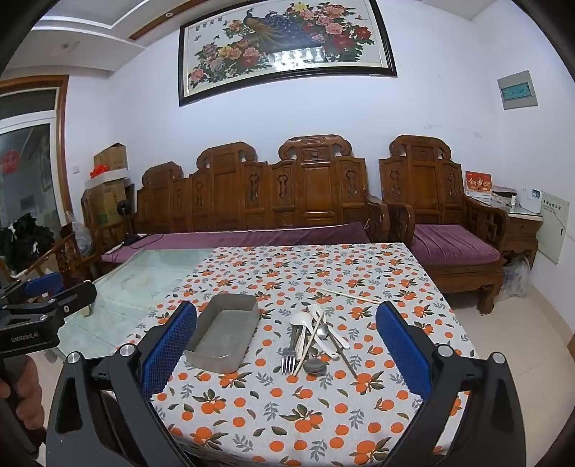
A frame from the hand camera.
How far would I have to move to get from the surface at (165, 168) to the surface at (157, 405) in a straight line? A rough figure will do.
Approximately 6 ft
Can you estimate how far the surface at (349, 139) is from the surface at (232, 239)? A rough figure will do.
Approximately 4 ft
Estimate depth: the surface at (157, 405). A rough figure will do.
Approximately 1 ft
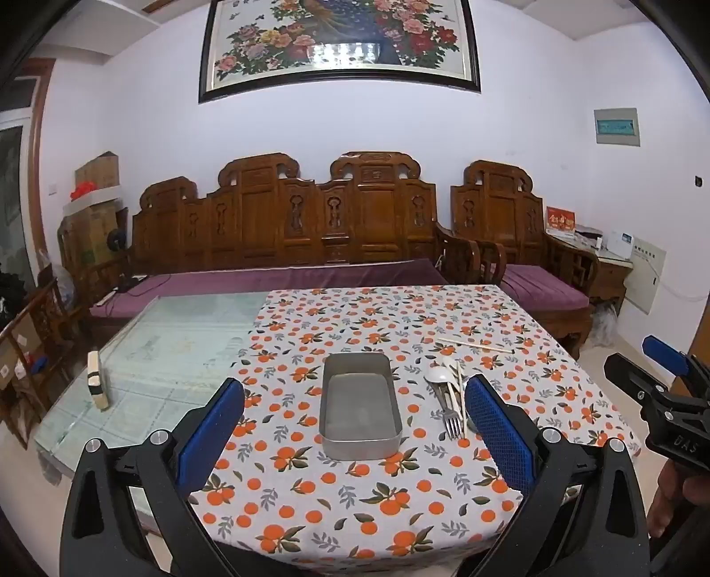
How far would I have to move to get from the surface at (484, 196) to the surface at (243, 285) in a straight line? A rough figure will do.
Approximately 5 ft
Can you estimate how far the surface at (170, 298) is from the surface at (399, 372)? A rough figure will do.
Approximately 3 ft
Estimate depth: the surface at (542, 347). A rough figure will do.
Approximately 2 ft
